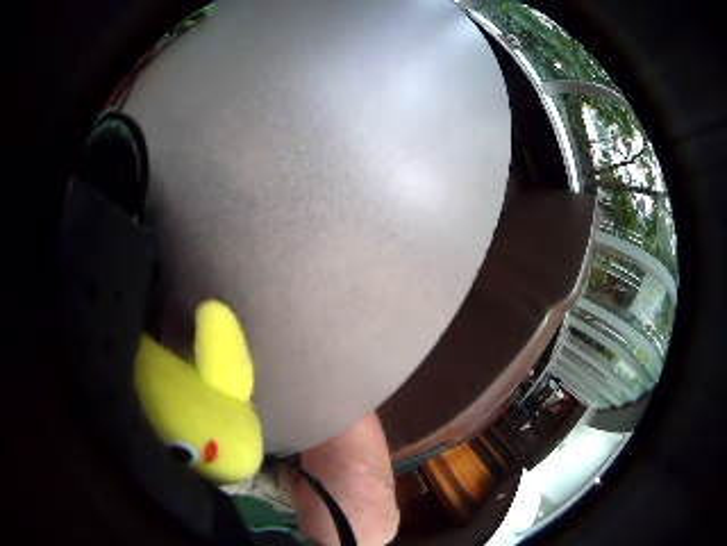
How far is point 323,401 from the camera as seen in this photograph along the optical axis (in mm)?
68

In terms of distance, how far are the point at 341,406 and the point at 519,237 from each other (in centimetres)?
72.0

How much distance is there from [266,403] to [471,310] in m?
0.585

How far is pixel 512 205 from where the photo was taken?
58.6 centimetres

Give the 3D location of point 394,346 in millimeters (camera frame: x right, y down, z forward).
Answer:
(10, 32, 62)

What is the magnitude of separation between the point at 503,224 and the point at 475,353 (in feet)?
1.700

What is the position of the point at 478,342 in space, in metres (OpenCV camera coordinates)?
(0.315, 0.230, 0.416)

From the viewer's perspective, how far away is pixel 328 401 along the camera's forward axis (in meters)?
0.068

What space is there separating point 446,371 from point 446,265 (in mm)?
528

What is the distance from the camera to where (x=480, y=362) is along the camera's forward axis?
0.372 metres

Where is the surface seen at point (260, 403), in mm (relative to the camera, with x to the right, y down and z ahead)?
(-60, 78, 66)

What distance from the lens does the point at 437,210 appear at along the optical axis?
0.158 ft

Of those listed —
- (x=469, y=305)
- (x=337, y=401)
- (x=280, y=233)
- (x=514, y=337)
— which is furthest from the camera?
(x=469, y=305)

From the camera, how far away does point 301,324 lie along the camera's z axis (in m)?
0.053

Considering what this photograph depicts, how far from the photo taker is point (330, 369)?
0.201 ft

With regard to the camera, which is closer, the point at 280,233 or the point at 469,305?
the point at 280,233

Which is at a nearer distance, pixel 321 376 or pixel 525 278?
pixel 321 376

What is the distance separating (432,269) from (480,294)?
1.910 ft

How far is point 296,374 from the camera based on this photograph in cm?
6.0

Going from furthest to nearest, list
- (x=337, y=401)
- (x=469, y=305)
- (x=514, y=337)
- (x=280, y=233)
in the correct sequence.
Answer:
1. (x=469, y=305)
2. (x=514, y=337)
3. (x=337, y=401)
4. (x=280, y=233)

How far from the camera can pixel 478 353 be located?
0.394m

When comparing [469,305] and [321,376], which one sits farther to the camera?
[469,305]
